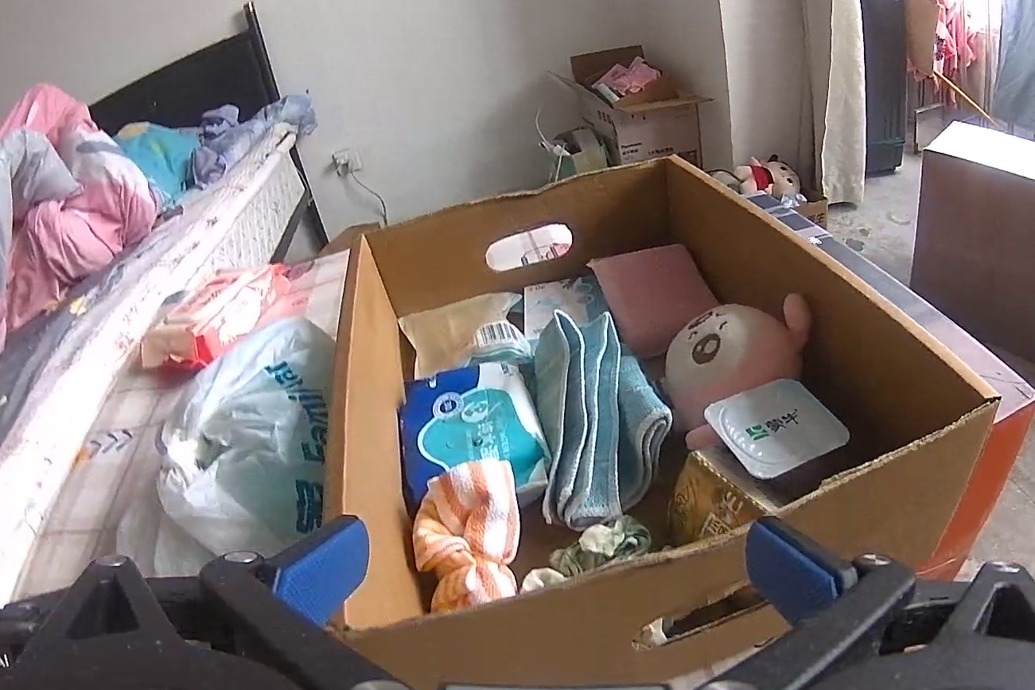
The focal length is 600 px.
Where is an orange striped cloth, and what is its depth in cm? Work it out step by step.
Position in the image: (468, 513)
Endpoints: (413, 542), (519, 527)
Span in the image = √((519 - 413)² + (542 - 527)²) = 107 px
True span ≈ 5.5 cm
Distance = focal length × true span / span in the image = 600 × 5.5 / 107 = 30.8 cm
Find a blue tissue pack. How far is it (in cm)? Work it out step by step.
Position in the image: (468, 412)
Endpoints: (401, 442), (541, 431)
Span in the image = √((541 - 401)² + (442 - 431)²) = 140 px
True span ≈ 9.0 cm
Distance = focal length × true span / span in the image = 600 × 9.0 / 140 = 38.6 cm
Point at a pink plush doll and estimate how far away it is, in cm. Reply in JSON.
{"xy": [734, 348], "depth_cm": 33.9}
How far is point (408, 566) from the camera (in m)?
0.289
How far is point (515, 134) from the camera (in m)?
1.999
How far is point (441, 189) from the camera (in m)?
2.061
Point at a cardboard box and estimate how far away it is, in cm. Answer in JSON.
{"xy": [880, 373], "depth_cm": 28.5}
